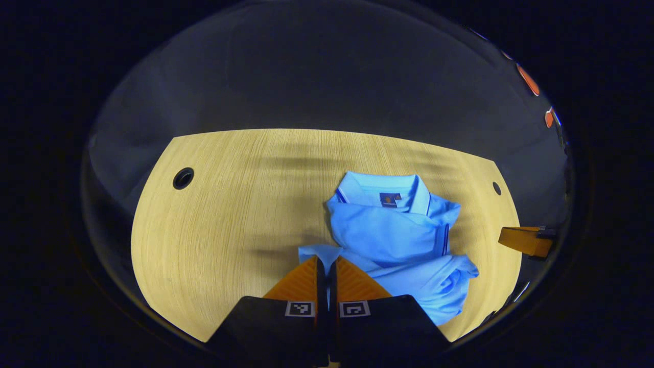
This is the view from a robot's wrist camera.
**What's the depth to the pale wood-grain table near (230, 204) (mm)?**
221 mm

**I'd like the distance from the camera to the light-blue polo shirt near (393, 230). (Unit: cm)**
19.9 cm

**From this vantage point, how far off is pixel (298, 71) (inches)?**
7.2 in

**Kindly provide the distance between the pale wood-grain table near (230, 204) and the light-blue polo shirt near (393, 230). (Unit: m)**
0.243 m

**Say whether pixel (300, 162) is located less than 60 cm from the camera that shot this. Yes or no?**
yes

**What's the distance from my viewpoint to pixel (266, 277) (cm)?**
16.9 cm

